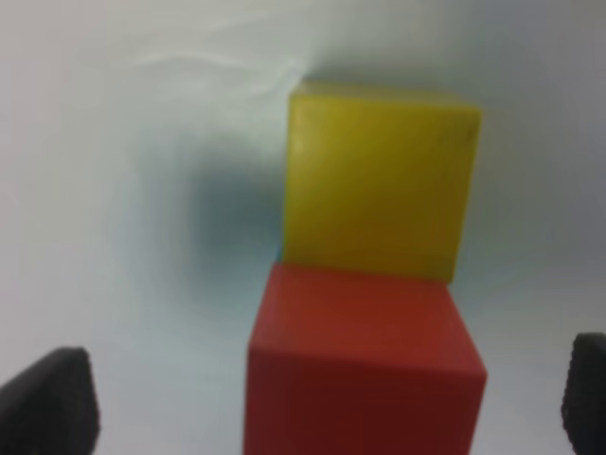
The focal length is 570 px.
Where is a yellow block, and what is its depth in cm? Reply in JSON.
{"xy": [380, 163], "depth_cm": 12.2}
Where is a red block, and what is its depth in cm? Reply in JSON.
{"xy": [365, 364], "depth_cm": 9.8}
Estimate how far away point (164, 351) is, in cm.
18.6
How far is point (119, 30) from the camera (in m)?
0.156
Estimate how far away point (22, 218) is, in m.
0.176
